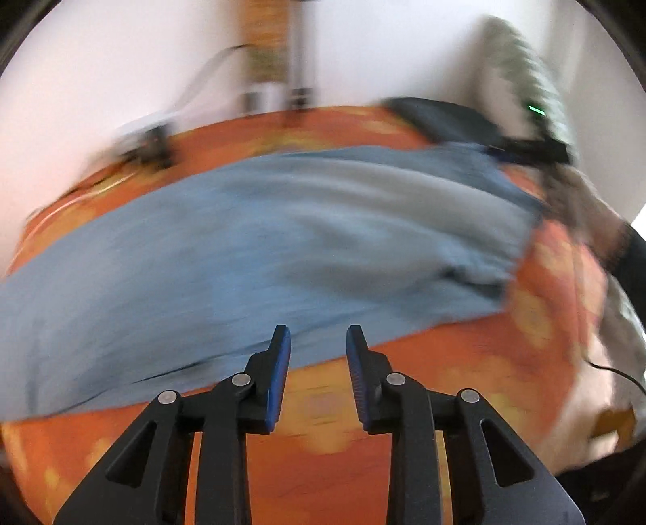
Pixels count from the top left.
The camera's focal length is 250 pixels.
the spot at pixel (x=279, y=309) or the spot at pixel (x=330, y=246) farther away - the spot at pixel (x=330, y=246)
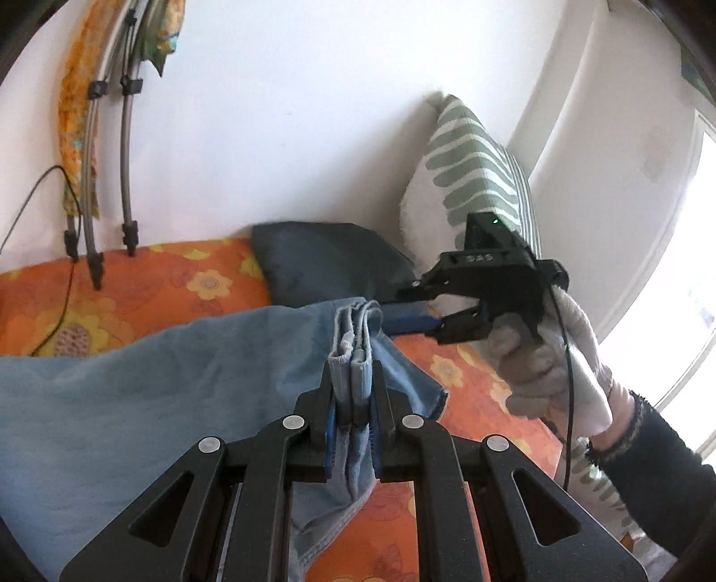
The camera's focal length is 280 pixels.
the spot at pixel (x=252, y=160) or the spot at pixel (x=504, y=365) farther away - the spot at pixel (x=252, y=160)
